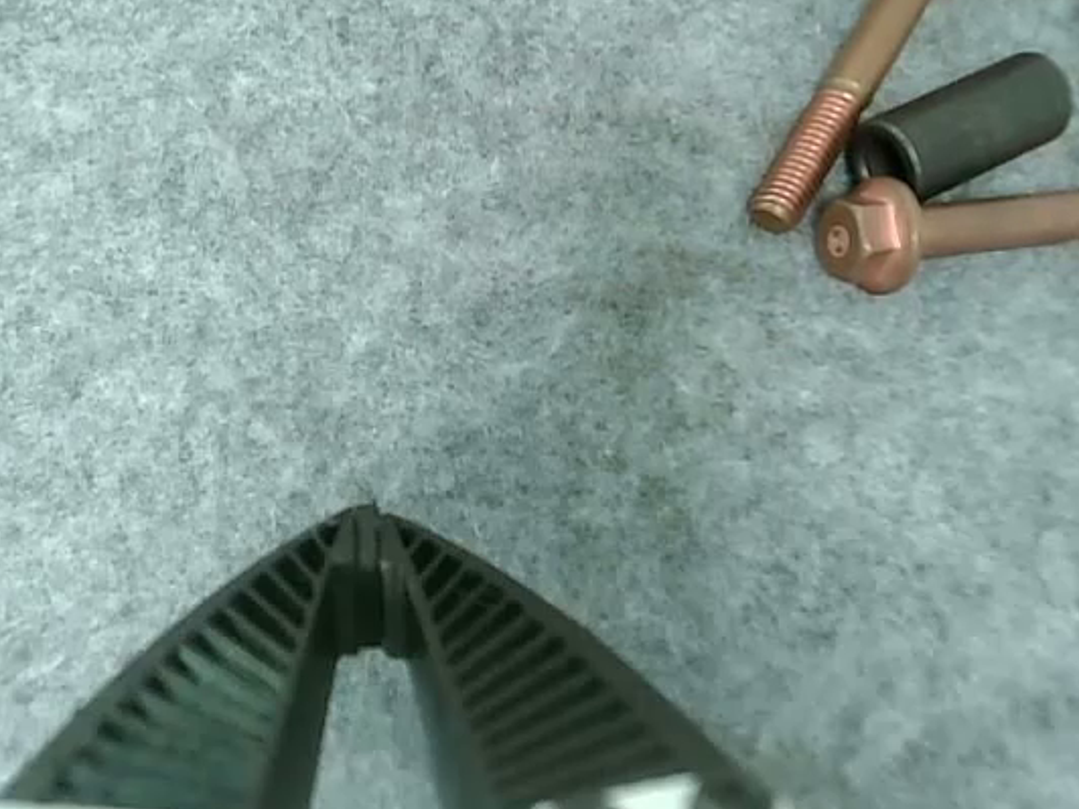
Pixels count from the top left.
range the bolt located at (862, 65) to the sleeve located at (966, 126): 23 mm
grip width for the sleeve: 17 mm
